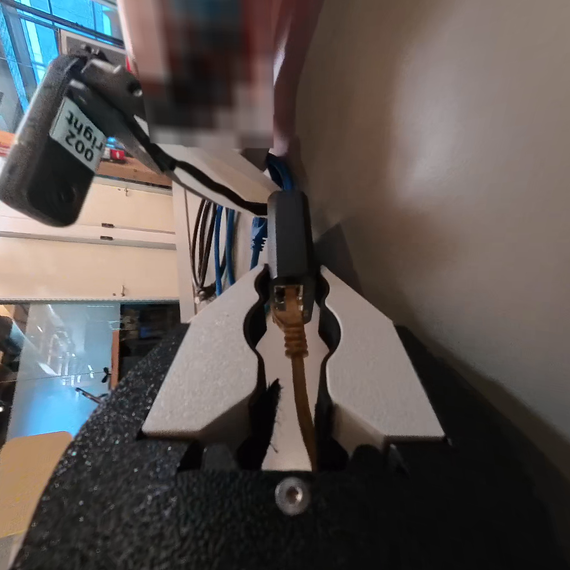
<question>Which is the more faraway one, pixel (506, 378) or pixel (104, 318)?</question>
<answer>pixel (104, 318)</answer>
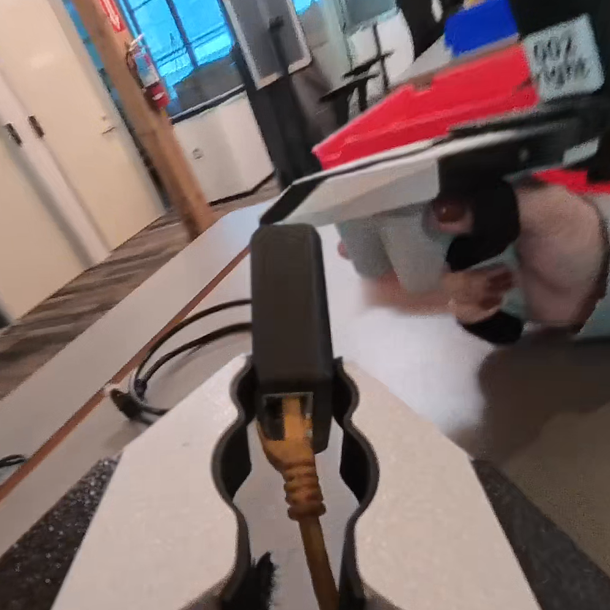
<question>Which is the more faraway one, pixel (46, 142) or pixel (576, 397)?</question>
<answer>pixel (46, 142)</answer>
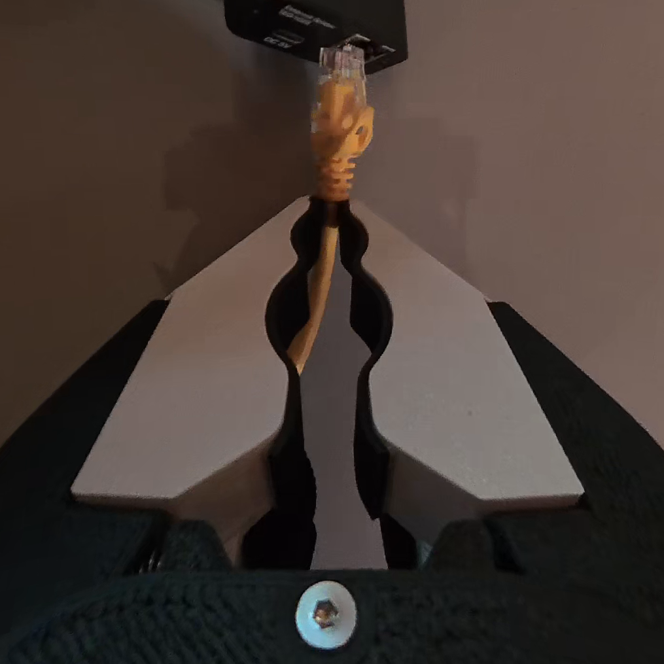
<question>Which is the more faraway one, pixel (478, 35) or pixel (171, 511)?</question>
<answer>pixel (478, 35)</answer>
